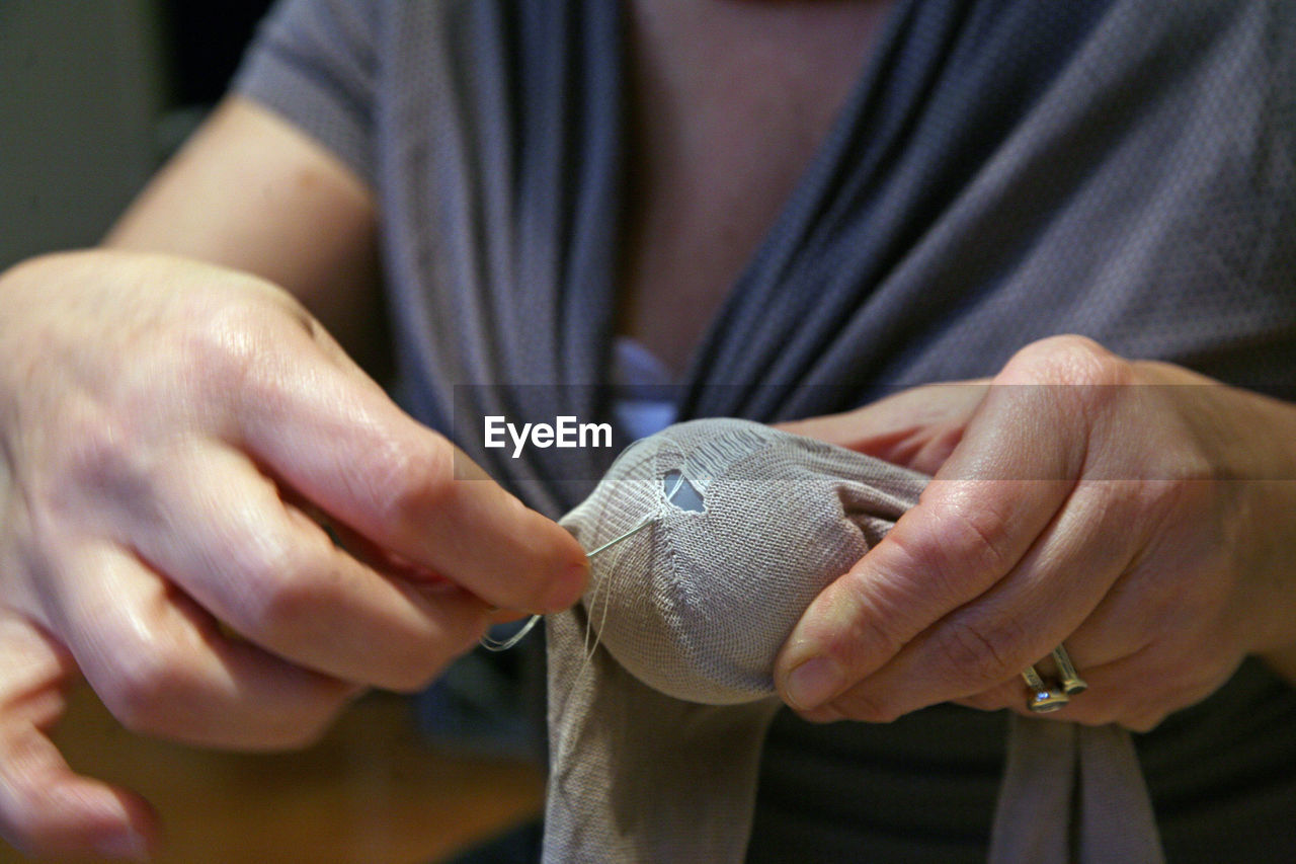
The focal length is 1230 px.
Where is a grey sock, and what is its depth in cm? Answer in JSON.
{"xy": [716, 642], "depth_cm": 25.0}
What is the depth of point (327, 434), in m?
0.24
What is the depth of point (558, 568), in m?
0.24
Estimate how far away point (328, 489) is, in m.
0.24
